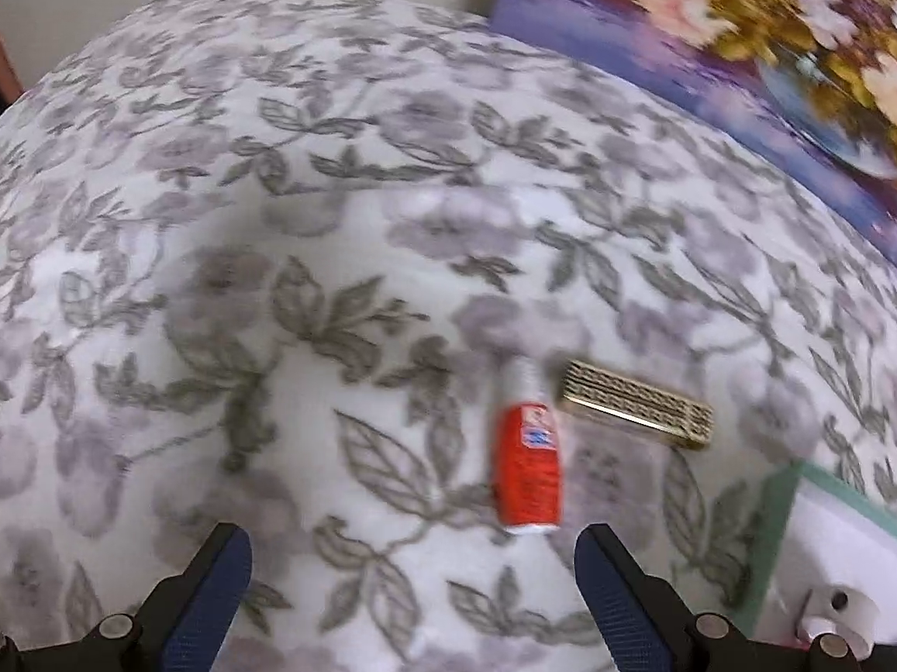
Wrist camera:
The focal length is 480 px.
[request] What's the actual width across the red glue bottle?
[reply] 2.6 centimeters.
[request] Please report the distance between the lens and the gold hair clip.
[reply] 20.2 centimeters.
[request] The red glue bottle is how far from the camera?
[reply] 18.6 centimeters.
